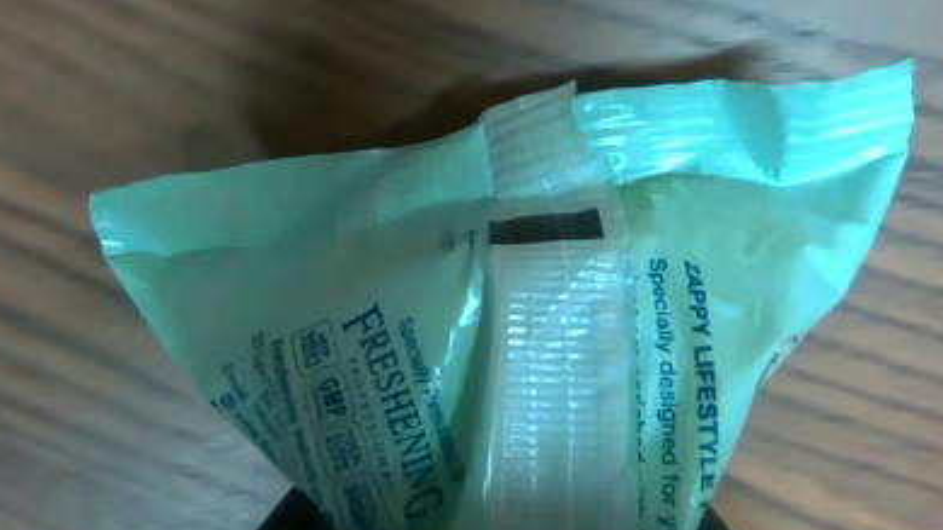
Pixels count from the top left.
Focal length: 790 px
Q: How should the TCP move, along its own three axes, to reach the green packet (cm)?
A: 0.1 cm to the right; 3.0 cm up; 0.5 cm back
